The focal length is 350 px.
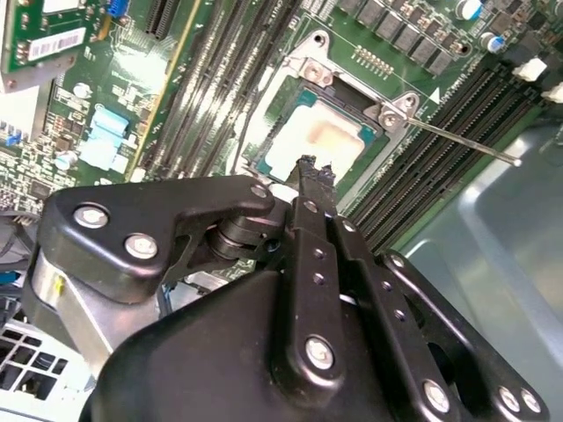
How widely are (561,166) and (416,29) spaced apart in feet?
0.310

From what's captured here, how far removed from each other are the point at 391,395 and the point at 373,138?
14.2 cm

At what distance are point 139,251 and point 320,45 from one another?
0.137 m

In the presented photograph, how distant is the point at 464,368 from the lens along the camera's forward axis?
91 mm

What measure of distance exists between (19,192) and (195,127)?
5.04 inches

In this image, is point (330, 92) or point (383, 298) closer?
point (383, 298)

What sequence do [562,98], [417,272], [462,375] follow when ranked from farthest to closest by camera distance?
[562,98]
[417,272]
[462,375]

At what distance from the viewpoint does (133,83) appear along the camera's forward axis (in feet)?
0.583

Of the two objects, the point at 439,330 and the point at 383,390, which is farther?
the point at 439,330

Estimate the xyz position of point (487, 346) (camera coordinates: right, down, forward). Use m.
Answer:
(0.057, 0.038, 0.095)

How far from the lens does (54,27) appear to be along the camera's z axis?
11.8 cm

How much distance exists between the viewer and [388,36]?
0.517ft

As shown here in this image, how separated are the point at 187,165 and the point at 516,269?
0.571 feet

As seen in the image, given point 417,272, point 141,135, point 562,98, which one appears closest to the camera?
point 417,272

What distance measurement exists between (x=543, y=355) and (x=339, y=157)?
12.2cm

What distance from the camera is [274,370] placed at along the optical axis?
0.201 ft

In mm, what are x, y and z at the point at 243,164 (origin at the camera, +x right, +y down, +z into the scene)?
(-21, -25, 199)

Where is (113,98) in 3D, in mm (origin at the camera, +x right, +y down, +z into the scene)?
(-87, -59, 182)

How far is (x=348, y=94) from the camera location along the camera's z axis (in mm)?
176

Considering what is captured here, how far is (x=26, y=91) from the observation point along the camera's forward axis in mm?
173

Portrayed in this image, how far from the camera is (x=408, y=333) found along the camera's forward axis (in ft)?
0.259

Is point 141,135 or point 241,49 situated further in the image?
point 141,135

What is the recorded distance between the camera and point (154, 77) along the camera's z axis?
0.578 feet
